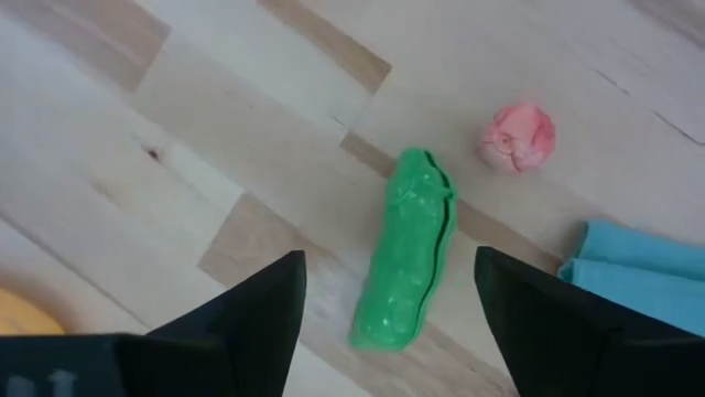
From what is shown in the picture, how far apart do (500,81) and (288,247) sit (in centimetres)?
12.4

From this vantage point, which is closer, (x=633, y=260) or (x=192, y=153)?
(x=633, y=260)

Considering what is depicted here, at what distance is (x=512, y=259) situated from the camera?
0.097 m

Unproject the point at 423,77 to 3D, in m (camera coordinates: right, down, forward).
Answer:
(0.031, -0.056, 0.162)

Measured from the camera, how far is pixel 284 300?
0.276 feet

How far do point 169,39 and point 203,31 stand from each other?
0.059 feet

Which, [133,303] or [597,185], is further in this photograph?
[133,303]

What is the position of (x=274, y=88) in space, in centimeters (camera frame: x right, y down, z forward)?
(-3.9, -5.4, 16.9)

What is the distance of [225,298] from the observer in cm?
7.3

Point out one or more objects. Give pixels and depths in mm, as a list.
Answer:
- pink ball (517, 136): 137 mm
- blue cloth (650, 276): 141 mm
- green pea pod (405, 253): 141 mm

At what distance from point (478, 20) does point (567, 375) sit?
146 mm

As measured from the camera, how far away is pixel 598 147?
15.5 cm

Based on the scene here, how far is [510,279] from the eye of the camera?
0.084m

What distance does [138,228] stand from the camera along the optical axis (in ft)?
0.591

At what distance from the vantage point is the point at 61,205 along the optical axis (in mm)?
184

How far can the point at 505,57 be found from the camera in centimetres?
15.7

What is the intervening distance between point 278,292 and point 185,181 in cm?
12.1
